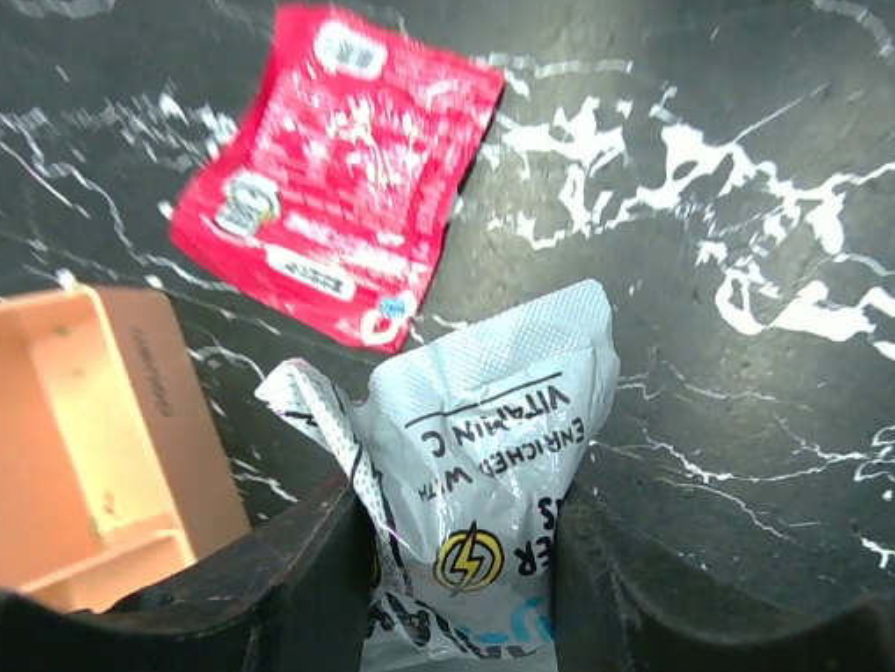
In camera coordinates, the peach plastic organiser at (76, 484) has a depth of 26.5 cm.
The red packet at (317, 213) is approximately 7.7 cm in width.
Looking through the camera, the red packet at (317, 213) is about 23.9 cm away.
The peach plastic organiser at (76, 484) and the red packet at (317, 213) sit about 14.1 cm from each other.
